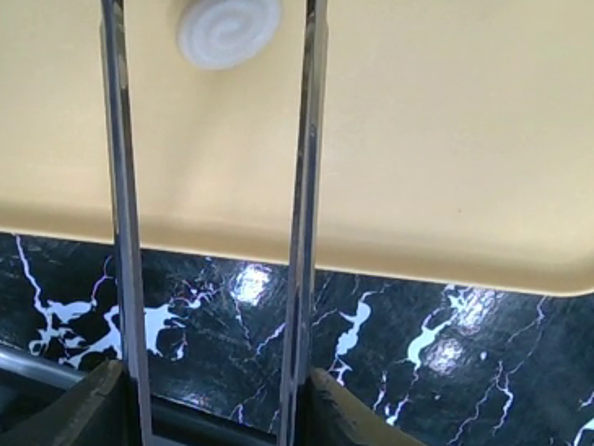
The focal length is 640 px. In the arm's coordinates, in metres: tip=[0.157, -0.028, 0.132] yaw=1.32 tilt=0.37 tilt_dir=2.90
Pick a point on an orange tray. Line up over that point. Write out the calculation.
Orange tray: pixel (536, 57)
Where the gripper would land: (221, 201)
Offset right in the picture ≈ 0.112 m
Offset up in the picture ≈ 0.058 m
Picture right, in the arm's axes = (cos(yaw), sin(yaw)) = (cos(1.32), sin(1.32)) = (0.248, 0.969)
Picture up, in the arm's axes = (-sin(yaw), cos(yaw)) = (-0.969, 0.248)
Move = offset right × picture right + offset up × picture up = 0.112 × (0.248, 0.969) + 0.058 × (-0.969, 0.248) = (-0.028, 0.123) m
New position = tip + move = (0.157, -0.028) + (-0.028, 0.123) = (0.129, 0.095) m
Distance to move = √((-0.028)² + 0.123²) = 0.126 m
Lined up before the move (within 0.02 m)? 0.126 ≥ 0.02, so no
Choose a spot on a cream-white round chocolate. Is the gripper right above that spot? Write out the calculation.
Cream-white round chocolate: pixel (228, 25)
Where the gripper would land: (221, 201)
Offset right in the picture ≈ 0.002 m
Offset up in the picture ≈ 0.066 m
Picture right, in the arm's axes = (cos(yaw), sin(yaw)) = (cos(1.32), sin(1.32)) = (0.248, 0.969)
Picture up, in the arm's axes = (-sin(yaw), cos(yaw)) = (-0.969, 0.248)
Move = offset right × picture right + offset up × picture up = 0.002 × (0.248, 0.969) + 0.066 × (-0.969, 0.248) = (-0.063, 0.018) m
New position = tip + move = (0.157, -0.028) + (-0.063, 0.018) = (0.094, -0.010) m
Distance to move = √((-0.063)² + 0.018²) = 0.066 m
Lined up (within 0.02 m)? 0.066 ≥ 0.02, so no
